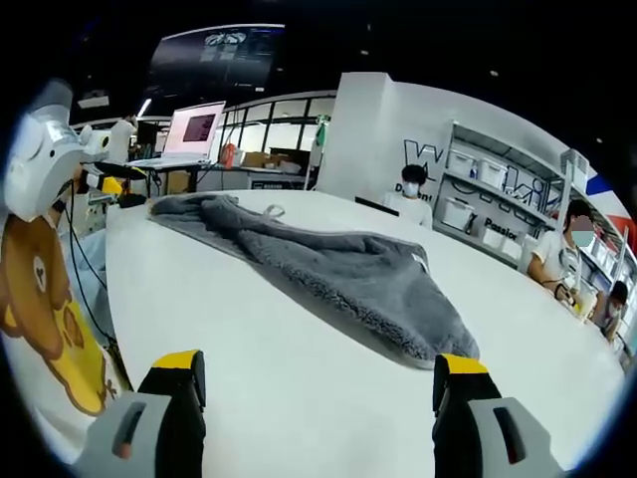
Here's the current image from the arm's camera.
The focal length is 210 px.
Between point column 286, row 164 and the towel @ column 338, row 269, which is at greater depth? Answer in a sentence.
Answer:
My answer is point column 286, row 164.
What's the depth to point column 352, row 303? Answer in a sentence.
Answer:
I'd say 23.7 centimetres.
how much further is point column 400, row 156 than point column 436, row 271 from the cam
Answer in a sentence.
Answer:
Depth difference is 191.1 centimetres.
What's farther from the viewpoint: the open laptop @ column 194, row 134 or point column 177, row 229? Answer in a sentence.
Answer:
The open laptop @ column 194, row 134 is deeper.
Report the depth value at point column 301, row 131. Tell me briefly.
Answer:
360.2 centimetres.
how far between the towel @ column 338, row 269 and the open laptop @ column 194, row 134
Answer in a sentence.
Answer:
I'd say 80.4 centimetres.
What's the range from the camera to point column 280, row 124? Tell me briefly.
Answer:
381.1 centimetres, roughly.
